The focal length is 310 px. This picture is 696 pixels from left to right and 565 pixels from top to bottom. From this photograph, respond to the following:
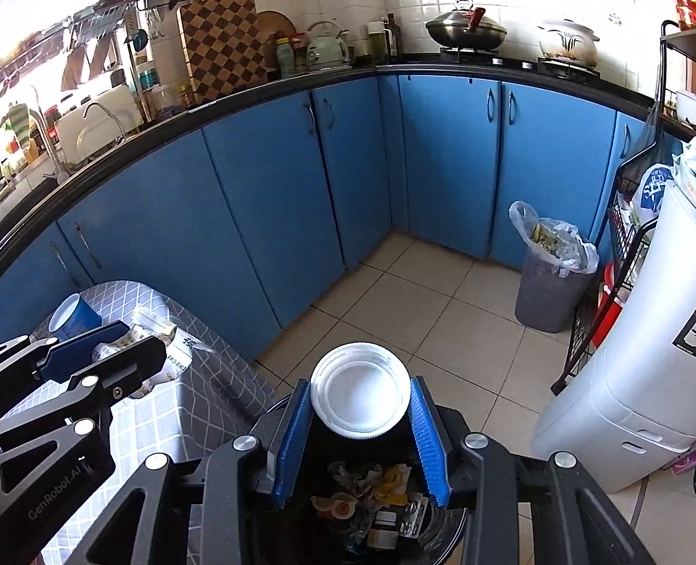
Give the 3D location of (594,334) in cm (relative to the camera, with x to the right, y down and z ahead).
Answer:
(55.9, 10.4, 51.8)

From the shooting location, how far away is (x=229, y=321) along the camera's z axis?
81.4 centimetres

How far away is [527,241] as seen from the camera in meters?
0.768

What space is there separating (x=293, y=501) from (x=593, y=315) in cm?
97.4

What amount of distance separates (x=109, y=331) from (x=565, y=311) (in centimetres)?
105.3

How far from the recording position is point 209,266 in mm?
708

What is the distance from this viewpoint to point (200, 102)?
84.3 cm

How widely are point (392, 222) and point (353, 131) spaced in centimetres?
51.1

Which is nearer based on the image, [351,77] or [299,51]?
[351,77]

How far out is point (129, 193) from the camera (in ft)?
1.582

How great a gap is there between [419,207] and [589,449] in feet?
3.463

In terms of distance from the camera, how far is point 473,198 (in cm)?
101.9

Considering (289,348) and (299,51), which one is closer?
(289,348)

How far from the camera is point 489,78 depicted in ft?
2.330

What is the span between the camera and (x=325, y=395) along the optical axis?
119 millimetres

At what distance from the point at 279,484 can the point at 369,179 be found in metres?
1.147

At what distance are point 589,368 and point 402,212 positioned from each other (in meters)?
0.991

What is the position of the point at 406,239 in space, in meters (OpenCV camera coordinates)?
(0.264, -0.197, 1.367)

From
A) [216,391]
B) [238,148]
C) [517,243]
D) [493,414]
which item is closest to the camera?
[216,391]

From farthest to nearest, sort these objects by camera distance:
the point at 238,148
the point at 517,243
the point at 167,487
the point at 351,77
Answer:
the point at 517,243
the point at 351,77
the point at 238,148
the point at 167,487

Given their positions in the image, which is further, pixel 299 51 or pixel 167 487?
pixel 299 51

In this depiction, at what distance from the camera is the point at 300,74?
1164 mm

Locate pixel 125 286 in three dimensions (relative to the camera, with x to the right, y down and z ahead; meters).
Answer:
(-0.337, -0.002, 0.373)
